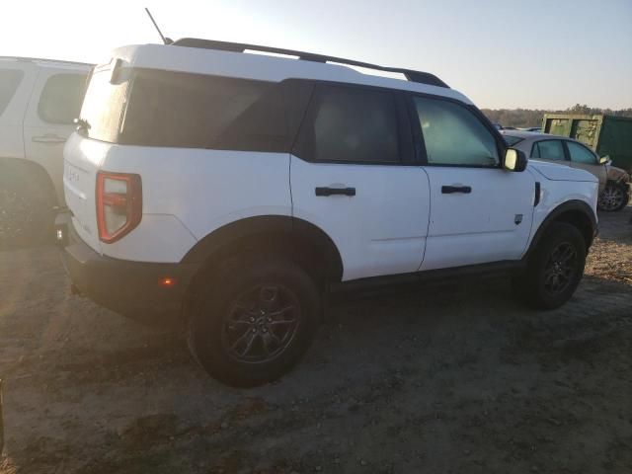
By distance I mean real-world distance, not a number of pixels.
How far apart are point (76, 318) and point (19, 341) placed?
17.6 inches

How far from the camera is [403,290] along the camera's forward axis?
3.47 m

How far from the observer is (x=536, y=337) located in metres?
3.94

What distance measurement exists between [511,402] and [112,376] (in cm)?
256

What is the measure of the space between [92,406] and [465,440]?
2.11 metres

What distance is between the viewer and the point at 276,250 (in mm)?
2918

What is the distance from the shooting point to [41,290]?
13.6 feet

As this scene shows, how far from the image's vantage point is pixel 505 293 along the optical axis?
495cm

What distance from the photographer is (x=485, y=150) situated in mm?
3764

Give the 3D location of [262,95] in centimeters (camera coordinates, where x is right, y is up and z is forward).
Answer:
(-32, 84, 273)

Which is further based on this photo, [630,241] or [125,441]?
[630,241]

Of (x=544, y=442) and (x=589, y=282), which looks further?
(x=589, y=282)

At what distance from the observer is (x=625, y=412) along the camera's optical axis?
115 inches

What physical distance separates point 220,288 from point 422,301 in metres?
2.52

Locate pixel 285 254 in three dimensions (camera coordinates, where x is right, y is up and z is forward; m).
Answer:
(-0.19, -0.11, 2.97)

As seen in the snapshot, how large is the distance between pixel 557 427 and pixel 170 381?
238 cm

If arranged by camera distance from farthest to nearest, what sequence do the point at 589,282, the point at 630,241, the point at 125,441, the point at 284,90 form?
the point at 630,241
the point at 589,282
the point at 284,90
the point at 125,441

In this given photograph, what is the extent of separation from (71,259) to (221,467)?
1.49 meters

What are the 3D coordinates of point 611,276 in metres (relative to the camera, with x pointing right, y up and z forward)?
(3.67, -0.50, 5.72)

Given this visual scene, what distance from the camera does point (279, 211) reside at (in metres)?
2.72

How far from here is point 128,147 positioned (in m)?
2.39

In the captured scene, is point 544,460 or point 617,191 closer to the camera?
point 544,460

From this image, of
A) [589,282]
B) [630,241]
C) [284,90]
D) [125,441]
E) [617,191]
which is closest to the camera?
[125,441]
